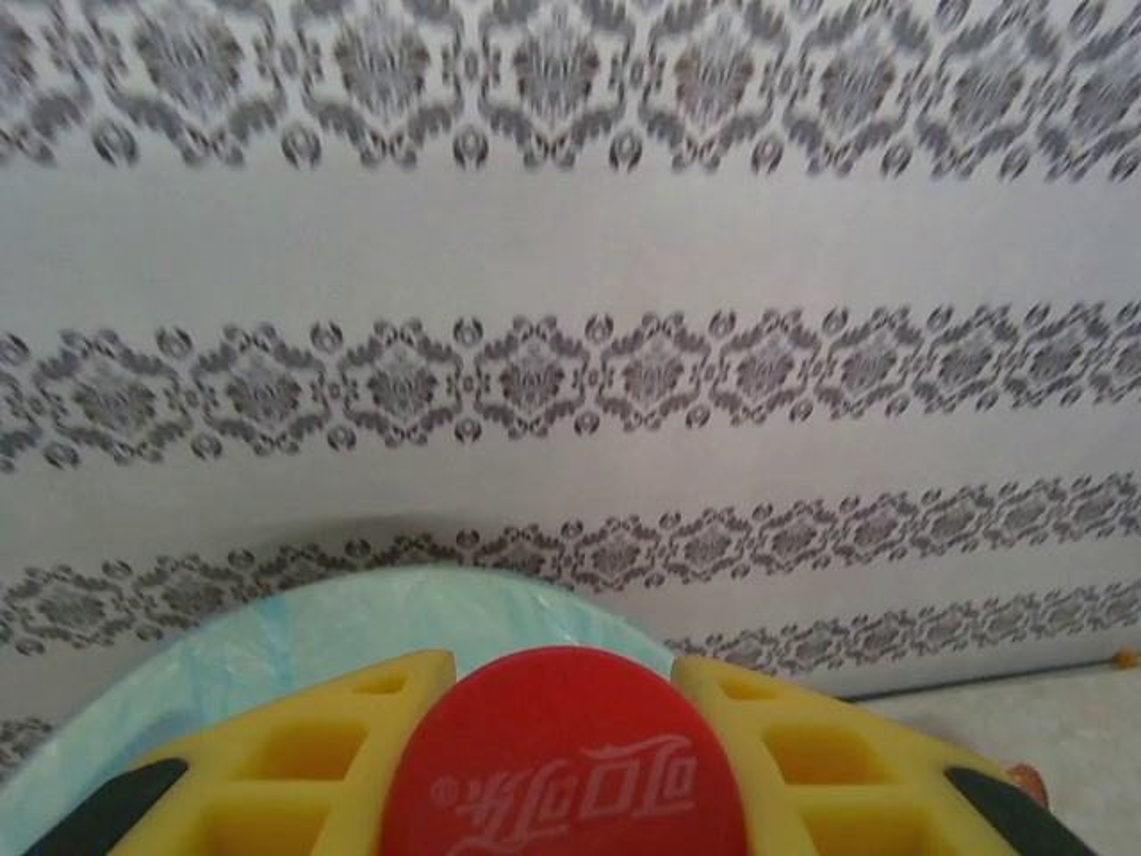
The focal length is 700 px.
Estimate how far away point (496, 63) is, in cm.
24.1
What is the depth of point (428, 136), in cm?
25.2
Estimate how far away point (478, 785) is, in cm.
6.6
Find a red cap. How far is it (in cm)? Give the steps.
Pixel: (560, 749)
Edges: (405, 751), (722, 751)
Span in the image = 722 - 405 = 317 px
Real span ≈ 3.1 cm
Distance from the camera = focal length * real span / span in the image = 700 * 3.1 / 317 = 6.8 cm
